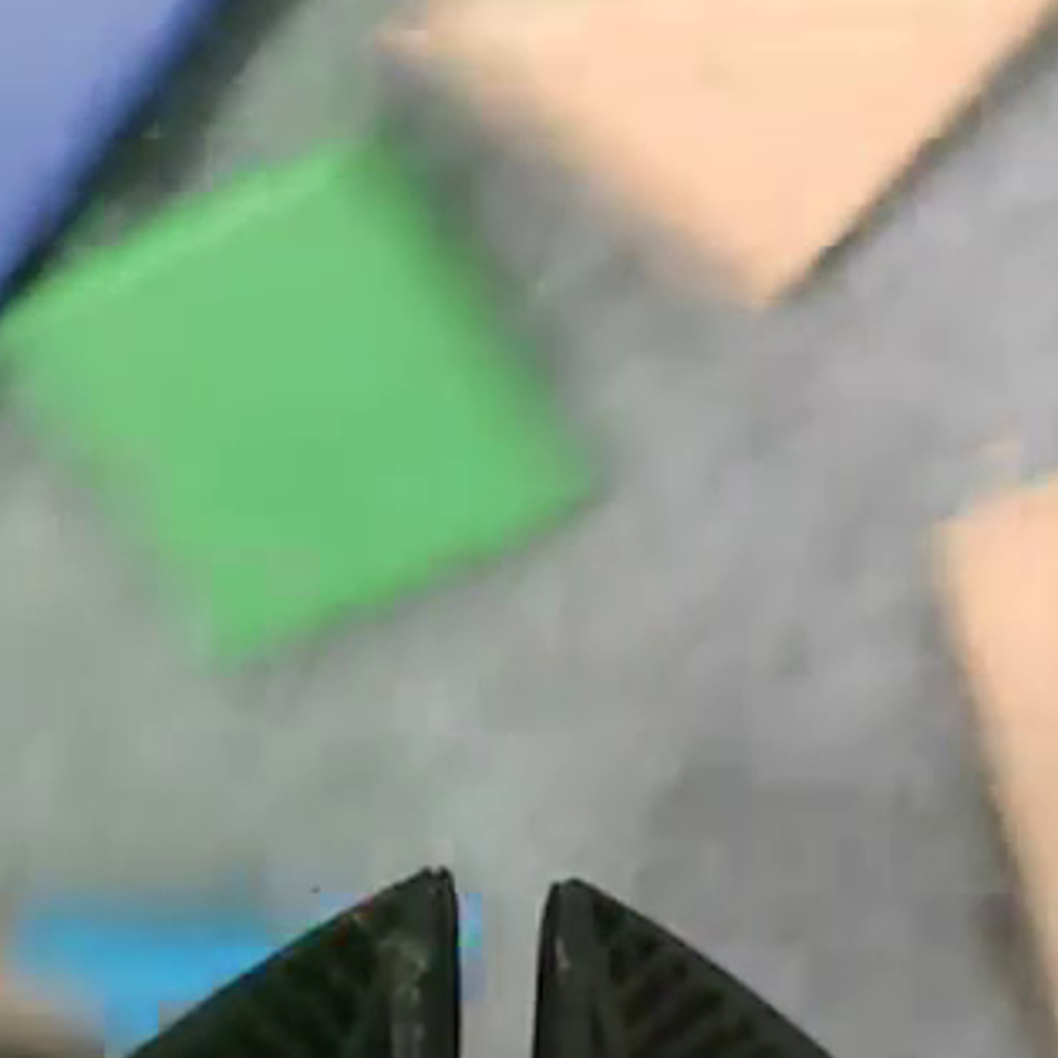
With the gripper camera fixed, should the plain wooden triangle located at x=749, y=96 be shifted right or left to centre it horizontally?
left
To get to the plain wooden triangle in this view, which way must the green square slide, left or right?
right
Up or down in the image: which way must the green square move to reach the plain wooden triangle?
up
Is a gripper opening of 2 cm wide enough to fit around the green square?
no
